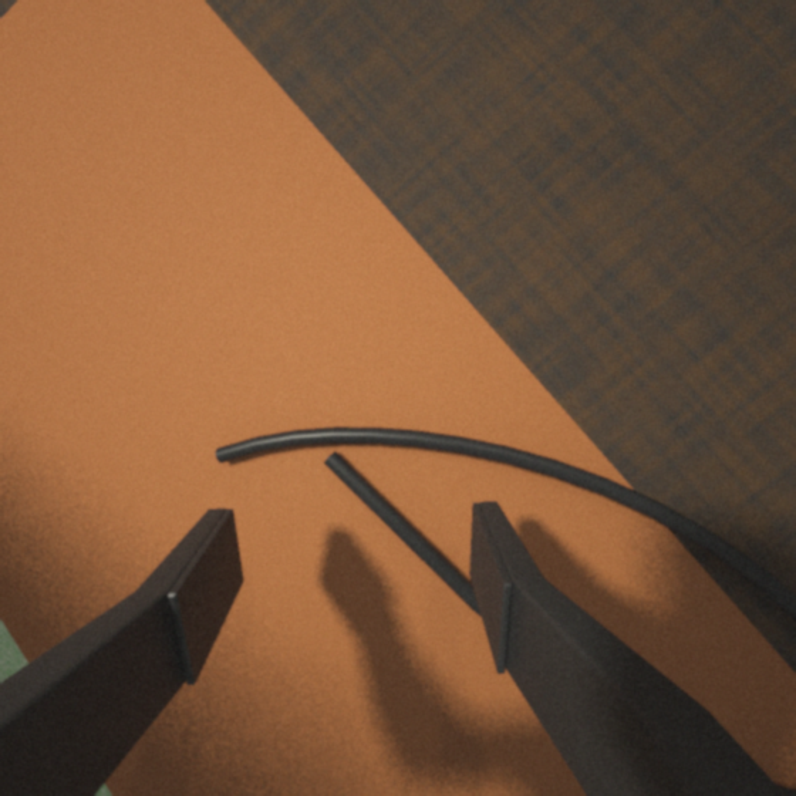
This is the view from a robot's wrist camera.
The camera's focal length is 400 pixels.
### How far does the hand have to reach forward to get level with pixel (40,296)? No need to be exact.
3 inches

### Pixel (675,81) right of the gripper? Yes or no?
yes

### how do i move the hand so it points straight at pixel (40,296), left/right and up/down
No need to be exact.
5 inches to the left, 2 inches up

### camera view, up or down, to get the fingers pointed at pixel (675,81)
up

